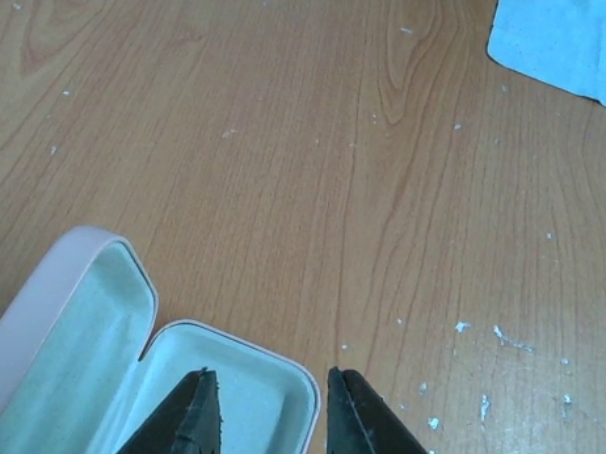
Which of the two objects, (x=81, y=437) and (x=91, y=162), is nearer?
(x=81, y=437)

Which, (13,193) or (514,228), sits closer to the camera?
(13,193)

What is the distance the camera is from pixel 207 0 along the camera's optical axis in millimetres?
301

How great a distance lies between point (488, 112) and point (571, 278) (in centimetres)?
10.4

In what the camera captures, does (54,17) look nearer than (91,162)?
No

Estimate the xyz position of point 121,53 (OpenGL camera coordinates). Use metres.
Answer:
(-0.099, 0.095, -0.271)

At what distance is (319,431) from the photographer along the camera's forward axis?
0.672 feet

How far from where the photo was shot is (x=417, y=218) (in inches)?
10.24

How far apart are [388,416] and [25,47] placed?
275mm

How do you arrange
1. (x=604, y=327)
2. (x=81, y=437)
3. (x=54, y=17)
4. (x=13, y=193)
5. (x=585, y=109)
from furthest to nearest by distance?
(x=585, y=109), (x=54, y=17), (x=604, y=327), (x=13, y=193), (x=81, y=437)

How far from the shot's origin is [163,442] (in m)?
0.066

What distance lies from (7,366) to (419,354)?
0.540 ft

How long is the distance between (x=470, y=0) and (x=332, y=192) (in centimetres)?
18.9

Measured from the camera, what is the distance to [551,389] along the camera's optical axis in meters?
0.233

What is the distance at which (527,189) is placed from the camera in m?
0.282

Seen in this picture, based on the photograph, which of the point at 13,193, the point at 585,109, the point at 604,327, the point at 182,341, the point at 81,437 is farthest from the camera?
the point at 585,109

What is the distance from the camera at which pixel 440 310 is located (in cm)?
23.9

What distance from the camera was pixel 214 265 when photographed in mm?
227

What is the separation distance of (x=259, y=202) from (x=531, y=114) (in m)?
0.176

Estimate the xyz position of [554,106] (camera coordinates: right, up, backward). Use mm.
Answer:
(150, 72, -315)

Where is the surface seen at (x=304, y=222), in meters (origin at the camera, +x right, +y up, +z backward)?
(0.001, 0.002, -0.246)

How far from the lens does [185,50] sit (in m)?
0.280

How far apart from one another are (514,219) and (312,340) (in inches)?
5.00
